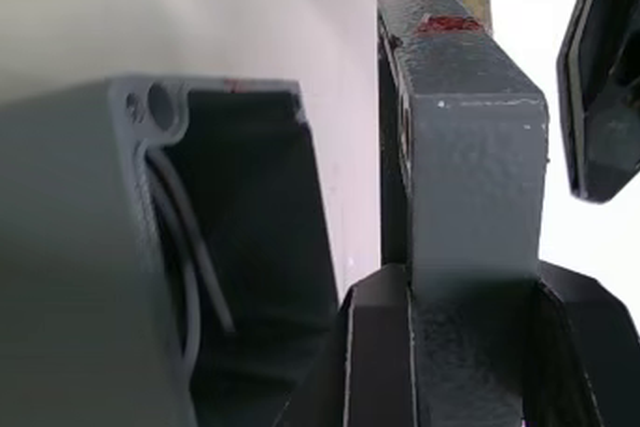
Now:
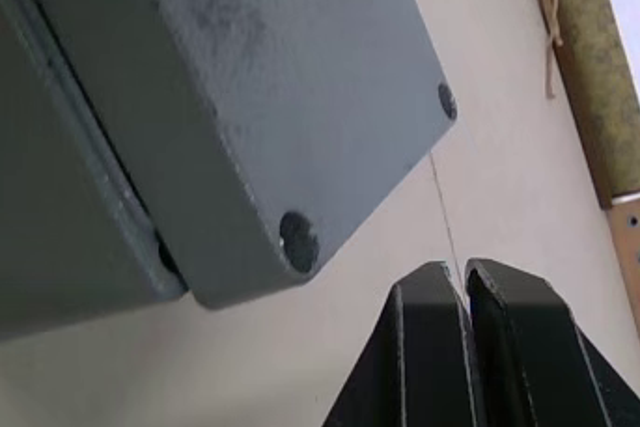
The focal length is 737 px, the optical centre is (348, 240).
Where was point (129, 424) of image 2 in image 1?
out of view
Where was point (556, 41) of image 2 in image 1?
hidden
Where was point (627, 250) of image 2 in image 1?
out of view
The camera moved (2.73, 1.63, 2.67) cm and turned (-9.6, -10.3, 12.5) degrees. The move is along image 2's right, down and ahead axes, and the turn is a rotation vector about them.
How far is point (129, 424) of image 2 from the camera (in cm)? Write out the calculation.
In image 1: out of view, so can't triangulate
Depth by eye ≈ 12.7 cm
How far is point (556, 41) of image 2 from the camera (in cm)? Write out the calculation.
In image 1: hidden, so can't triangulate
Depth by eye ≈ 55.2 cm
